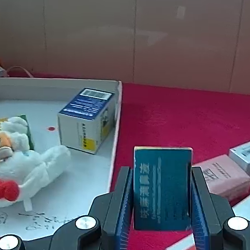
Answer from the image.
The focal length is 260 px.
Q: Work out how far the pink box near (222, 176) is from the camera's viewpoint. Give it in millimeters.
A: The pink box near (222, 176) is at a depth of 257 mm.
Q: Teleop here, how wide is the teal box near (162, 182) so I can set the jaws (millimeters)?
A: The teal box near (162, 182) has a width of 23 mm.
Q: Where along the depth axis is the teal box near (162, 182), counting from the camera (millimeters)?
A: As far as I can tell, the teal box near (162, 182) is 104 mm from the camera.
